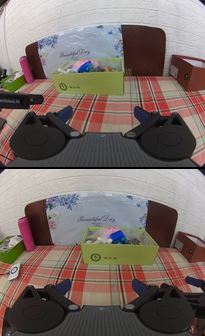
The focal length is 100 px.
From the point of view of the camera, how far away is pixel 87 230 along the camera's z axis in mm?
407

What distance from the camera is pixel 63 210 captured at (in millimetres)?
380

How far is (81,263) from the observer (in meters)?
0.354

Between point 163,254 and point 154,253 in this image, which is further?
point 163,254

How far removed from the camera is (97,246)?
306 mm

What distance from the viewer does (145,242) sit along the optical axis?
0.413m

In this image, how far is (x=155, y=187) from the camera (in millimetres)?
324

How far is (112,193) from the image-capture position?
0.360 m

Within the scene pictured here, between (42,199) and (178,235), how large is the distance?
0.792 meters

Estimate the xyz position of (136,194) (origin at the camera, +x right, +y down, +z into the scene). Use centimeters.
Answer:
(16.5, -28.6, 35.9)

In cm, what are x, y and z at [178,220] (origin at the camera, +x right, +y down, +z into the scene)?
(47.4, -21.6, 40.7)

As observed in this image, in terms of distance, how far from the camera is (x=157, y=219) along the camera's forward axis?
1.305 feet

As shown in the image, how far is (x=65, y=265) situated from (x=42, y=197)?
37.3cm

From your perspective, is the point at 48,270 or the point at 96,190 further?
the point at 96,190

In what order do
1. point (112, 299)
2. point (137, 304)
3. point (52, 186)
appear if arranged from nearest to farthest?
1. point (137, 304)
2. point (112, 299)
3. point (52, 186)

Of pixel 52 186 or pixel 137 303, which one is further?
pixel 52 186

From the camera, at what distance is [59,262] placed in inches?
13.94

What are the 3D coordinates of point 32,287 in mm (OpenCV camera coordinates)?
(-71, 33, 76)

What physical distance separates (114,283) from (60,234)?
358mm

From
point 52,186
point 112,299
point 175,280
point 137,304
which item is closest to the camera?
point 137,304

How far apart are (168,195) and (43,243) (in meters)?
0.751

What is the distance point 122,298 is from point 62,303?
0.214 metres

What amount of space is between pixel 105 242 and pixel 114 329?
27.8 cm
